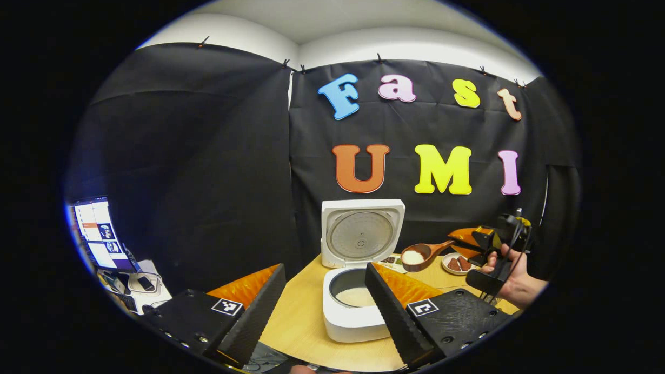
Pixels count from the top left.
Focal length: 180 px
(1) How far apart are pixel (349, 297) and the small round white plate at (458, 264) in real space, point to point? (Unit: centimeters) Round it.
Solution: 51 cm
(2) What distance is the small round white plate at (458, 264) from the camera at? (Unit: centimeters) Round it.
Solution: 54 cm
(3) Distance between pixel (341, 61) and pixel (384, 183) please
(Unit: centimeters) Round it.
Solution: 98 cm
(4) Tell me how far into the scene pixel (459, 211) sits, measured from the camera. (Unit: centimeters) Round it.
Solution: 72 cm
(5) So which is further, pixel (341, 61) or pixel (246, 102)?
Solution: pixel (341, 61)
